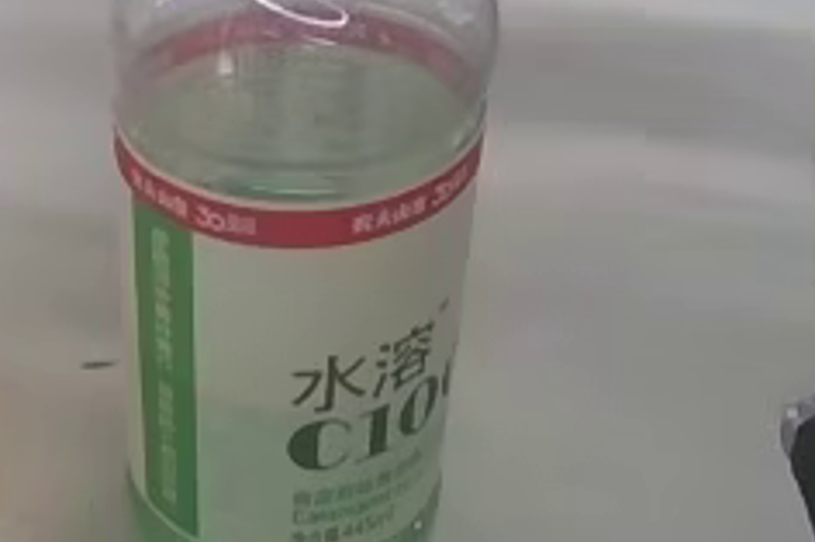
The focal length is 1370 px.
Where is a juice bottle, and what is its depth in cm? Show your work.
Pixel: (309, 5)
Edge pixels: (119, 77), (488, 77)
Span in the image = 488 - 119 = 369 px
Physical span: about 5.3 cm
Depth = focal length * physical span / span in the image = 1370 * 5.3 / 369 = 19.7 cm
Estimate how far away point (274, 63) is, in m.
0.188
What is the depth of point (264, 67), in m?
0.189
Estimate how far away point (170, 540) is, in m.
0.248
